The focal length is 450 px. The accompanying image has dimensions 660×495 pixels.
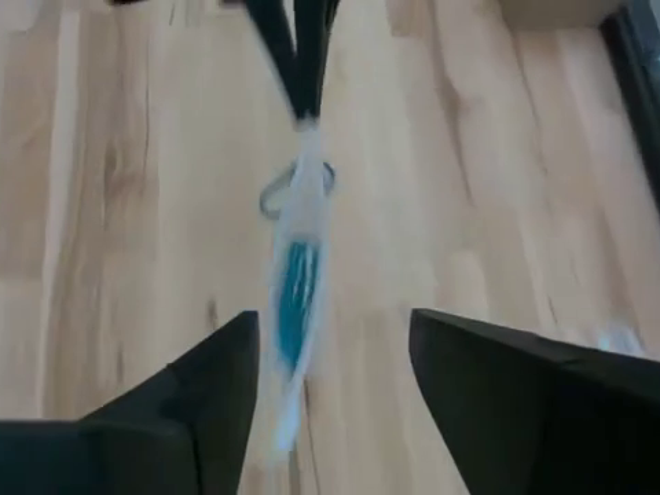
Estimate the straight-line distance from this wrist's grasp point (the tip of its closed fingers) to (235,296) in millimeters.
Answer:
249

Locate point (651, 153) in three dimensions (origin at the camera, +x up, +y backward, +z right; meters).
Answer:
(0.089, -0.446, 0.302)

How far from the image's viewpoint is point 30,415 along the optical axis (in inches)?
11.64

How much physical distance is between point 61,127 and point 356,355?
1.018 feet

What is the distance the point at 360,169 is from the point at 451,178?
8.3 cm

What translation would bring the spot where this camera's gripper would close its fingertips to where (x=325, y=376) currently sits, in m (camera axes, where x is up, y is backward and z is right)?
(-0.080, -0.232, -0.005)

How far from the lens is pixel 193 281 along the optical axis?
13.52 inches

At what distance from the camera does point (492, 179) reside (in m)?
0.417

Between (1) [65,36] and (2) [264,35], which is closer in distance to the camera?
(2) [264,35]

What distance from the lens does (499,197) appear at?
1.355 ft

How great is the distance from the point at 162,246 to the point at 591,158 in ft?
1.317

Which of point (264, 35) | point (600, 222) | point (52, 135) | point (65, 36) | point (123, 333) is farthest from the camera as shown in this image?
point (600, 222)

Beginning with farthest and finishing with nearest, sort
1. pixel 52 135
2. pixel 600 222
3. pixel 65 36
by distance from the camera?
pixel 600 222 > pixel 65 36 > pixel 52 135

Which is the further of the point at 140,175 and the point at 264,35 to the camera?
the point at 140,175

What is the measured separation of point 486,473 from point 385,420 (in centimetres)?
28.7

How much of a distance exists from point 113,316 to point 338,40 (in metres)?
0.323

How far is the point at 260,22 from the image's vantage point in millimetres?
175

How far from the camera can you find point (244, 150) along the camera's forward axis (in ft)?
1.251

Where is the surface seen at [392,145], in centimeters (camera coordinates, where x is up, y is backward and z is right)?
(9.2, -40.8, 5.5)

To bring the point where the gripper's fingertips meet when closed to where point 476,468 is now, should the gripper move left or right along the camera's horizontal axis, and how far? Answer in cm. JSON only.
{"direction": "right", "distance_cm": 2.3}

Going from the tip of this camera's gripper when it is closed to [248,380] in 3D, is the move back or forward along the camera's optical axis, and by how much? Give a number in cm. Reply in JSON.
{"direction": "back", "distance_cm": 1.9}

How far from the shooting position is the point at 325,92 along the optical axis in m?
0.411

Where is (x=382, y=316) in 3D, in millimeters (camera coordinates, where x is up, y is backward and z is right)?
(-56, -363, 42)

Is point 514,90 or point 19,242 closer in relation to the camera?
point 19,242

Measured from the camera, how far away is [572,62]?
1.549ft

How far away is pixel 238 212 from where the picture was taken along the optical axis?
36.5cm

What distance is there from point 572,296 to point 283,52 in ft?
1.105
